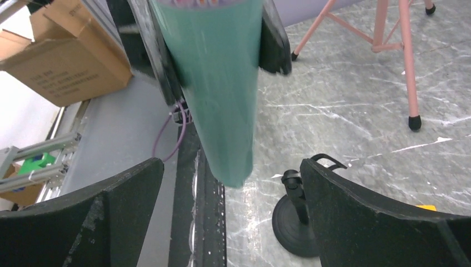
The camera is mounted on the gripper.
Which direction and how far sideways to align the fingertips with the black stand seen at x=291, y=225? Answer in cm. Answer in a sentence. For the fingers to line up with the black stand seen at x=291, y=225, the hand should shift 9.6 centimetres to the right.
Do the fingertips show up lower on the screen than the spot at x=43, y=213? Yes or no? No.
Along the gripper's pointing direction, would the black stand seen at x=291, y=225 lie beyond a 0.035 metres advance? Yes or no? Yes
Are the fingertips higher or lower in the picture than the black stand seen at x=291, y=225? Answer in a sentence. The fingertips are higher in the picture.
